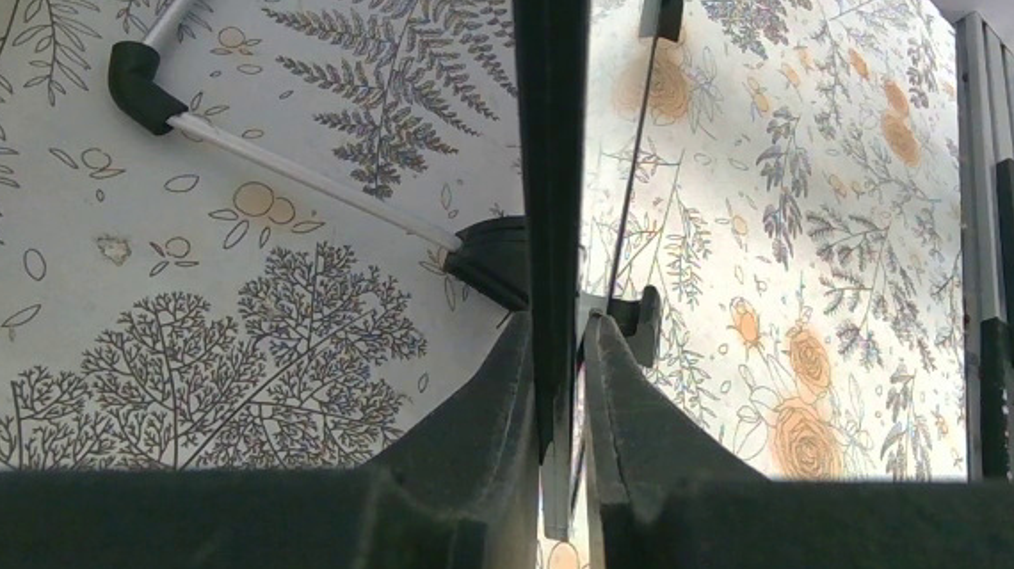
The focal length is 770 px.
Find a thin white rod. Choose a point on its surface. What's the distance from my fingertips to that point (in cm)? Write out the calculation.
Where the fingertips would meet: at (565, 329), depth ≈ 14.9 cm
Thin white rod: at (182, 121), depth ≈ 19.8 cm
Forward = object depth - fingertip depth = 19.8 - 14.9 = 4.9 cm
Right of the fingertips ≈ -10.1 cm
Down from the fingertips ≈ -4.8 cm
Total distance = √(forward² + right² + down²) = √(4.9² + (-10.1)² + (-4.8)²) = 12.2 cm
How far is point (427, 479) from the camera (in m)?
0.073
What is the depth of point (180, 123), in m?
0.198
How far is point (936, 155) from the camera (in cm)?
51.1
